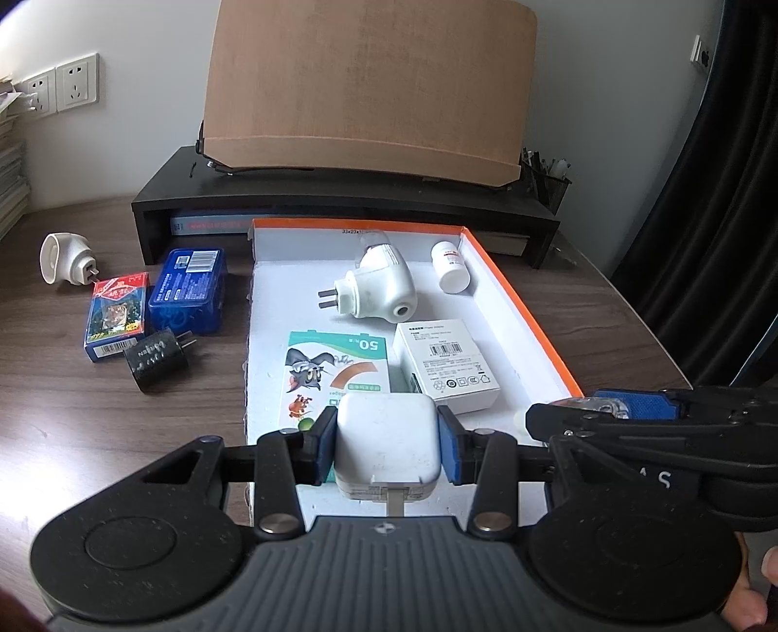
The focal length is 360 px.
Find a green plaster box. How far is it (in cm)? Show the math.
Location: (335, 369)
Edges: (281, 378), (389, 381)
Span in pixels = sqrt((389 - 281)^2 + (381 - 378)^2) = 108 px
Real span ≈ 6.9 cm
Distance from the camera = focal length * real span / span in pixels = 360 * 6.9 / 108 = 23.0 cm
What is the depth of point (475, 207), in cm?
37.6
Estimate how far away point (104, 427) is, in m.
0.194
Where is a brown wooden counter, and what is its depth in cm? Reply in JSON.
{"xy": [97, 418], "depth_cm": 19.7}
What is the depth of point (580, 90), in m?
0.473
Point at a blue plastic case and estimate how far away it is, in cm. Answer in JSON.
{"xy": [189, 291], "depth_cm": 26.2}
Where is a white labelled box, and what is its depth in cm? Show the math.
Location: (445, 362)
Edges: (420, 321), (467, 412)
Span in pixels = sqrt((467 - 420)^2 + (412 - 321)^2) = 102 px
Real span ≈ 8.0 cm
Distance from the camera = focal length * real span / span in pixels = 360 * 8.0 / 102 = 28.2 cm
